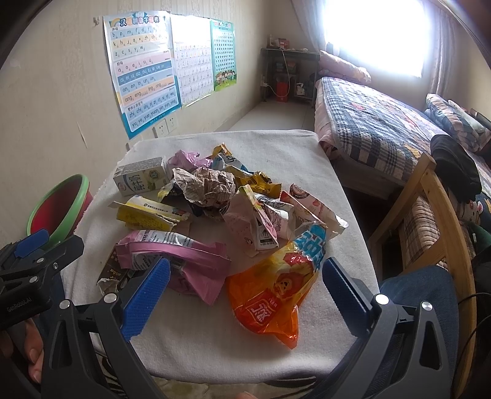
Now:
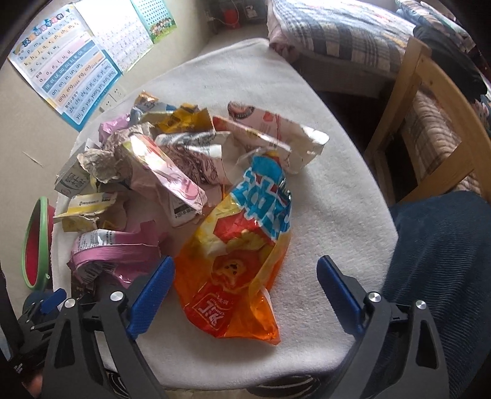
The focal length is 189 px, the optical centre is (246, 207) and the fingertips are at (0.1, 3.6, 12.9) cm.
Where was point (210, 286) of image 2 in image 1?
[264, 294]
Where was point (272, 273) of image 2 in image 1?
[302, 296]
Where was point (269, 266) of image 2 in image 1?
[306, 288]
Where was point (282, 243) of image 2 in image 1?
[315, 277]
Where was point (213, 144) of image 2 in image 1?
[282, 209]
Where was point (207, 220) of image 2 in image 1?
[277, 252]
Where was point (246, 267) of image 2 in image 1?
[292, 286]
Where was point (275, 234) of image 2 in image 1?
[315, 269]
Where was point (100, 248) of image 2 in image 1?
[177, 246]
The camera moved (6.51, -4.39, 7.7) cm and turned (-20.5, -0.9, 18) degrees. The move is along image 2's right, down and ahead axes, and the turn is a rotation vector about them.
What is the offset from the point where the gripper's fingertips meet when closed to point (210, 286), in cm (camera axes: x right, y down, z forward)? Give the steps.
In image 1: (264, 294)
Lens distortion: small
Without the rotation = (264, 294) rotated by (20.5, 0.9, -18) degrees = (279, 213)
Shift in y = 213 - 286 = -73 px
Pixels from centre = 213 - 207 = 6 px
Depth = (focal length * move down - pixels from centre * move ahead) / shift = (189 * (-4.39) - 6 * 7.7) / (-73) = (-829.71 - 46.2) / (-73) = -875.91 / (-73) = 12.0 cm
Right of the camera ≈ -2.5 cm
Down from the camera ≈ 5.4 cm
From the fingertips = (right, down, depth) - fingertips = (-2.5, 5.4, 12.0) - (0.1, 3.6, 12.9) = (-2.6, 1.8, -0.9) cm
Between the fingers? maybe
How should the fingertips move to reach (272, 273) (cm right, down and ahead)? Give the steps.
In image 1: (302, 296)
Lens distortion: too large to triangulate
Estimated depth ≈ 12.9 cm
Right of the camera ≈ 1.9 cm
Down from the camera ≈ 4.7 cm
From the fingertips = (right, down, depth) - fingertips = (1.9, 4.7, 12.9) - (0.1, 3.6, 12.9) = (1.8, 1.1, 0.0) cm
Between the fingers? maybe
